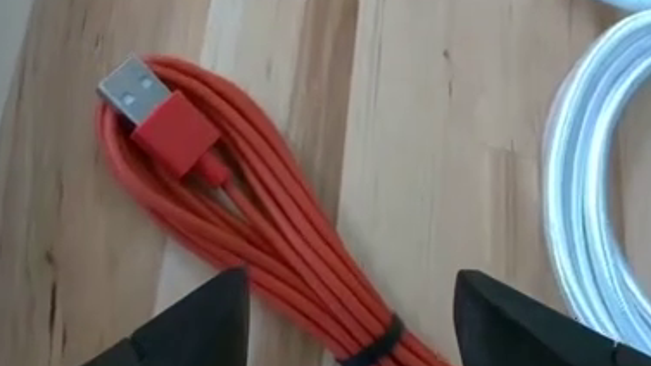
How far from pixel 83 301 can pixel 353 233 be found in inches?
2.80

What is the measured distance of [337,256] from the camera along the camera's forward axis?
0.450 feet

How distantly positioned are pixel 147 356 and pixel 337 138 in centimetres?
10.2

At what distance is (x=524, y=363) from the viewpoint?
0.08m

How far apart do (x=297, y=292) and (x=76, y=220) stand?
0.06 metres

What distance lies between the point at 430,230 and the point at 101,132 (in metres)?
0.09

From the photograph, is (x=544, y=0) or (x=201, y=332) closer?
(x=201, y=332)

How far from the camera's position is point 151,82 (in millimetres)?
129

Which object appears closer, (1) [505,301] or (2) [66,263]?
(1) [505,301]

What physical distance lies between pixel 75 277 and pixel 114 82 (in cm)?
4.6

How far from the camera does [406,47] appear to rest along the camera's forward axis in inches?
6.96

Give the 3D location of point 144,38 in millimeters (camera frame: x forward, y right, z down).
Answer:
(148, -48, -38)

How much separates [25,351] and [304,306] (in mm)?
64

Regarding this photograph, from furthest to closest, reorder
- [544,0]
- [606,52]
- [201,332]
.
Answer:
[544,0] > [606,52] > [201,332]

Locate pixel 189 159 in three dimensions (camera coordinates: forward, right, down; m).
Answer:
(0.128, -0.032, -0.005)

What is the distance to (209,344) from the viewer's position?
74mm

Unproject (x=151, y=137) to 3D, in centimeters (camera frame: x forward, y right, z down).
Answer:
(12.5, -4.0, -1.0)

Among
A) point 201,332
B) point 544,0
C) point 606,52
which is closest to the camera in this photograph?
point 201,332

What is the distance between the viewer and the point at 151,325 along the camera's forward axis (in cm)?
7.7

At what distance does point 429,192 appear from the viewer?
0.17 meters

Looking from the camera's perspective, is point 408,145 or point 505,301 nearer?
point 505,301

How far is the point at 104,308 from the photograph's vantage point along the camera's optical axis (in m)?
0.13

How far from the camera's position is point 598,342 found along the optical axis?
76mm
